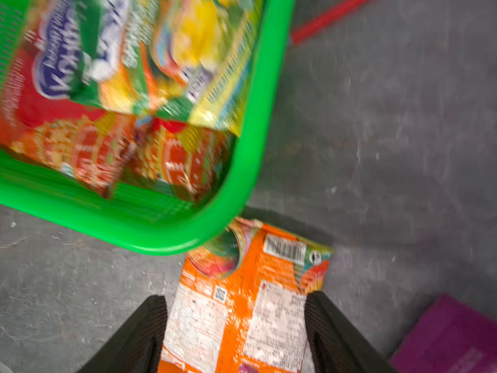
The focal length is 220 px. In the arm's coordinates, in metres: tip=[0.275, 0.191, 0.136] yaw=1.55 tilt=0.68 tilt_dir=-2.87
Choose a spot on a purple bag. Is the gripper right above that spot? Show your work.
Purple bag: at (458, 350)
Spot straight below the gripper: (262, 273)
Error right in the image ~ 0.122 m
Error up in the image ~ -0.033 m
Image right, in the arm's axes = (cos(yaw), sin(yaw)) = (cos(1.55), sin(1.55)) = (0.021, 1.000)
Image up, in the arm's axes = (-sin(yaw), cos(yaw)) = (-1.000, 0.021)
Move = error right * image right + error up * image up = 0.122 * (0.021, 1.000) + (-0.033) * (-1.000, 0.021) = (0.036, 0.121) m
New position = tip + move = (0.275, 0.191) + (0.036, 0.121) = (0.311, 0.312) m
Length of the move = sqrt(0.036**2 + 0.121**2) = 0.126 m
Lined up (within 0.02 m)? 0.126 >= 0.02, so no
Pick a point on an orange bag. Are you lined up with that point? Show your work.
Orange bag: at (234, 334)
Spot straight below the gripper: (262, 273)
Error right in the image ~ -0.025 m
Error up in the image ~ -0.049 m
Image right, in the arm's axes = (cos(yaw), sin(yaw)) = (cos(1.55), sin(1.55)) = (0.021, 1.000)
Image up, in the arm's axes = (-sin(yaw), cos(yaw)) = (-1.000, 0.021)
Move = error right * image right + error up * image up = -0.025 * (0.021, 1.000) + (-0.049) * (-1.000, 0.021) = (0.048, -0.026) m
New position = tip + move = (0.275, 0.191) + (0.048, -0.026) = (0.323, 0.165) m
Length of the move = sqrt(0.048**2 + (-0.026)**2) = 0.055 m
Lined up (within 0.02 m)? 0.055 >= 0.02, so no
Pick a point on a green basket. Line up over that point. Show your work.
Green basket: at (144, 221)
Spot straight below the gripper: (262, 273)
Error right in the image ~ -0.076 m
Error up in the image ~ 0.039 m
Image right, in the arm's axes = (cos(yaw), sin(yaw)) = (cos(1.55), sin(1.55)) = (0.021, 1.000)
Image up, in the arm's axes = (-sin(yaw), cos(yaw)) = (-1.000, 0.021)
Move = error right * image right + error up * image up = -0.076 * (0.021, 1.000) + 0.039 * (-1.000, 0.021) = (-0.041, -0.075) m
New position = tip + move = (0.275, 0.191) + (-0.041, -0.075) = (0.234, 0.116) m
Length of the move = sqrt((-0.041)**2 + (-0.075)**2) = 0.085 m
Lined up before the move (within 0.02 m)? 0.085 >= 0.02, so no
